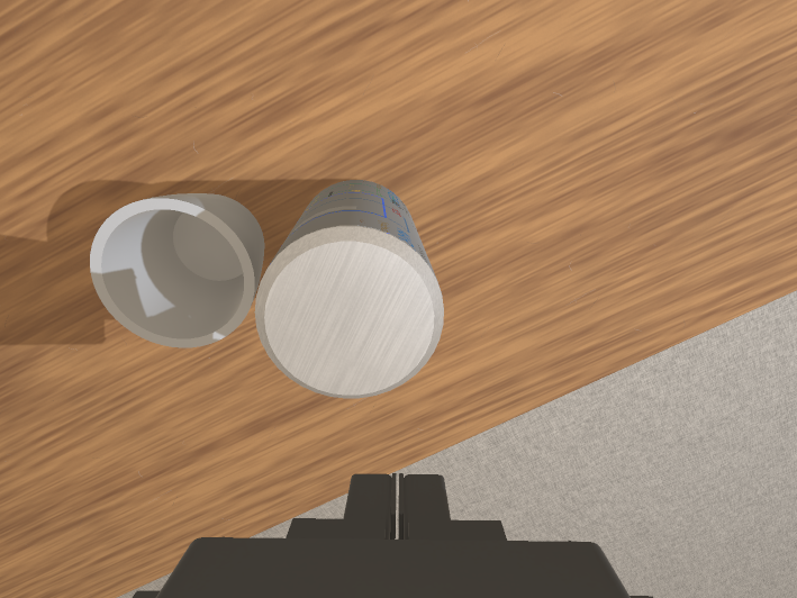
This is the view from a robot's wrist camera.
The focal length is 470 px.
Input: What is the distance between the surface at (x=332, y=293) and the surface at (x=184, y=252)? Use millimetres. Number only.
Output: 153
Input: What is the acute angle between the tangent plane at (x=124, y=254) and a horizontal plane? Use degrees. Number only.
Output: 84
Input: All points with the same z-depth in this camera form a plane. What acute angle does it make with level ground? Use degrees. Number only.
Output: 22
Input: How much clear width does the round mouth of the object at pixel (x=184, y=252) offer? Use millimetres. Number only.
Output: 61
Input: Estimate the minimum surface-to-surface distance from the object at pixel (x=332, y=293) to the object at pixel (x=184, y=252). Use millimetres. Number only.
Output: 13
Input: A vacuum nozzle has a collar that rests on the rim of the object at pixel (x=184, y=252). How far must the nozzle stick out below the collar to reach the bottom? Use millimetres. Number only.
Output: 61
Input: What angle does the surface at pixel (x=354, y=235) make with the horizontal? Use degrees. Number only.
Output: 44
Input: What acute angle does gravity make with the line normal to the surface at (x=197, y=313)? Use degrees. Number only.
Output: 83
